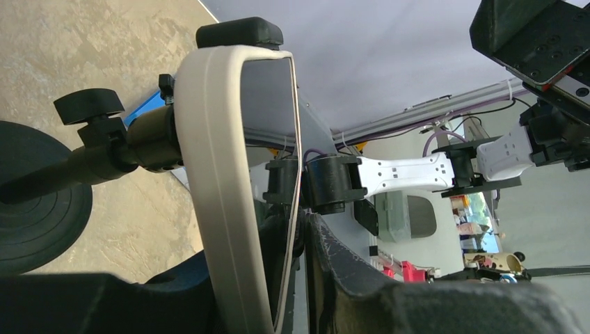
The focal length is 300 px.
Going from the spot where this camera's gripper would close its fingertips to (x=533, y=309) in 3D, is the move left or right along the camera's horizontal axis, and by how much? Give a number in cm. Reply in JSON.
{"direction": "right", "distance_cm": 3.3}

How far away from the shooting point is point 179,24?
1.375ft

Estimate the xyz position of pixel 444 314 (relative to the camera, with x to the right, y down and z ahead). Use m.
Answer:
(0.015, 0.015, 0.031)

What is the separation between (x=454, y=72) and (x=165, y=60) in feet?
1.878

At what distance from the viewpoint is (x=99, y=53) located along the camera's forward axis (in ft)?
1.002

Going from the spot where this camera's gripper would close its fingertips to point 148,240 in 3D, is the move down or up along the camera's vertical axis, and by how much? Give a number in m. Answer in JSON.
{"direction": "down", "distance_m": 0.048}

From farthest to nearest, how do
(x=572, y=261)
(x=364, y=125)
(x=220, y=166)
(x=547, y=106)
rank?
(x=572, y=261) > (x=364, y=125) > (x=547, y=106) > (x=220, y=166)

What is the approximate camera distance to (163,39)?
15.14 inches

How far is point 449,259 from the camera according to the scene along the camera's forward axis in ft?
7.447

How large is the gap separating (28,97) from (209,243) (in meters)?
0.286

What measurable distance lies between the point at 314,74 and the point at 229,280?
64.4 centimetres

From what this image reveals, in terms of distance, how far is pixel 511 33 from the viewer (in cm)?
19.4

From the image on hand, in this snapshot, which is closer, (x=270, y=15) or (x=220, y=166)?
(x=220, y=166)

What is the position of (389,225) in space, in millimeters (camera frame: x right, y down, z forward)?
(675, 411, 2228)

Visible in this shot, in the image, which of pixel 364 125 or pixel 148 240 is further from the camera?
pixel 364 125

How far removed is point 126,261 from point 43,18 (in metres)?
0.234

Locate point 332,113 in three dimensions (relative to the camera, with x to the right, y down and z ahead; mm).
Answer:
(85, -147, 773)

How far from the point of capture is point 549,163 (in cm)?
32.7

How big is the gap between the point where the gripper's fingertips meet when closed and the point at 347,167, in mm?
311

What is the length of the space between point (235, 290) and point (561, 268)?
291.1 cm

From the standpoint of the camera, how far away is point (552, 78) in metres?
0.187

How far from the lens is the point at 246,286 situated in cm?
6.2

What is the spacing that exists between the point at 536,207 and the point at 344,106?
2.375m

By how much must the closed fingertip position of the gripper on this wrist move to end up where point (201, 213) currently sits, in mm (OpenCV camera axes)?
(-11, -16, -90)

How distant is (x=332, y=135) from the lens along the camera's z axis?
846mm

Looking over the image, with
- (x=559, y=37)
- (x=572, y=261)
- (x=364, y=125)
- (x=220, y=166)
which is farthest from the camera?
(x=572, y=261)

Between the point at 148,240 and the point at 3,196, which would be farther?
the point at 148,240
